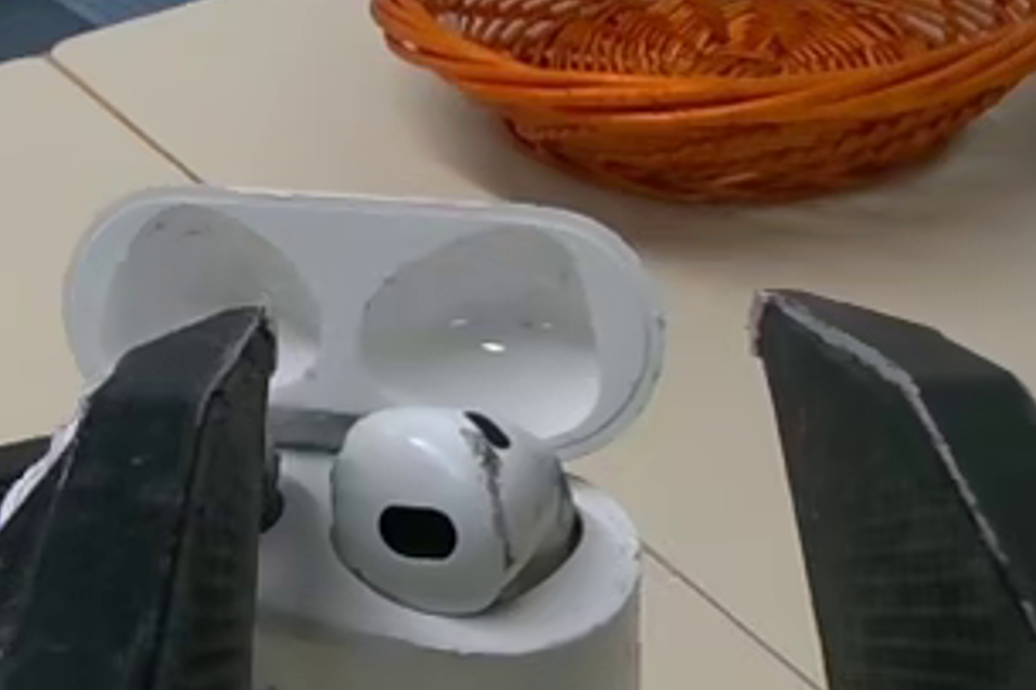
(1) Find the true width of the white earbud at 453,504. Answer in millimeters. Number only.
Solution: 19
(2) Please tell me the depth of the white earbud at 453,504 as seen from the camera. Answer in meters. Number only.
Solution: 0.099
